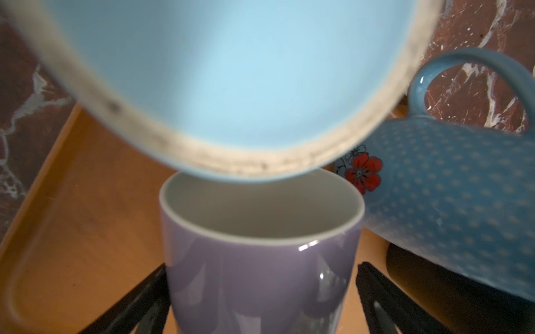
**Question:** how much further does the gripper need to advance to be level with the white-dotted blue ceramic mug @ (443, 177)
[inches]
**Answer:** 0.5 inches along the approach axis.

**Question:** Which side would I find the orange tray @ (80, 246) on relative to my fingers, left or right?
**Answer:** It's left for the orange tray @ (80, 246).

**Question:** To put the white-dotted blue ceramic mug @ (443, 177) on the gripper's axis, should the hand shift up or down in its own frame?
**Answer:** It's up in the gripper's frame.

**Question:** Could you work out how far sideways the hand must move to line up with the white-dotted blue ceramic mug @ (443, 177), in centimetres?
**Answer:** It comes to 8.1 centimetres right.

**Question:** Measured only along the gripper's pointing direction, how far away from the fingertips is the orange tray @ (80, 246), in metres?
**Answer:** Roughly 0.025 metres ahead of the tips.

